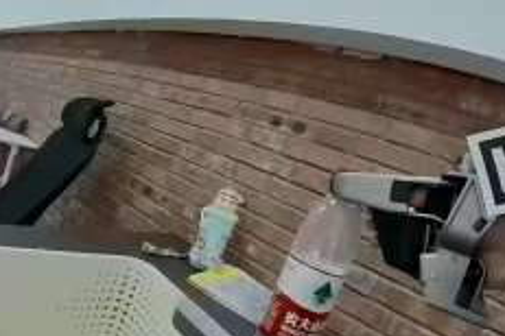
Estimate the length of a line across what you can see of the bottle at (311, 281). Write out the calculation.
Actual size ~ 6.4 cm
Opposite edges: (281, 268), (339, 293)
Size in the image = sqrt((339 - 281)**2 + (293 - 268)**2) = 63 px
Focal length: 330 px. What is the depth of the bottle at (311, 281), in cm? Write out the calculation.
Depth = focal length * actual size / size in the image = 330 * 6.4 / 63 = 33.5 cm
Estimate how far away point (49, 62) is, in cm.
185.0
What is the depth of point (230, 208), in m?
0.844
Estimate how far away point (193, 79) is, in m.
1.110
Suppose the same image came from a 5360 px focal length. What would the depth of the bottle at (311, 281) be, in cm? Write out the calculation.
Depth = focal length * actual size / size in the image = 5360 * 6.4 / 63 = 544.5 cm
